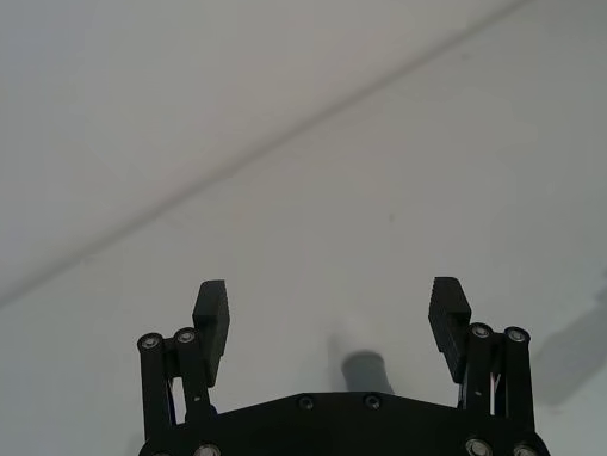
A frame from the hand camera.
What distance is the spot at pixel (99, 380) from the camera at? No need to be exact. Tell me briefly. I'd estimate 33 centimeters.
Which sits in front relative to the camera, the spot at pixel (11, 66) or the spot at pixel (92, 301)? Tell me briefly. The spot at pixel (11, 66) is in front.
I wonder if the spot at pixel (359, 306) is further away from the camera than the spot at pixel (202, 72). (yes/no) no
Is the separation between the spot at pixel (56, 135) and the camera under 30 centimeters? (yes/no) no
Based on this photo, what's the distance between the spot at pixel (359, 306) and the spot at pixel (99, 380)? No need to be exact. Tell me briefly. 19 centimeters
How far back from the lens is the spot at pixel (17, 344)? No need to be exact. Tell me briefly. Roughly 37 centimeters from the viewpoint.
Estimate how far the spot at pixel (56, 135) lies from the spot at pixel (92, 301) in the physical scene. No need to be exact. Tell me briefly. I'd say 13 centimeters.
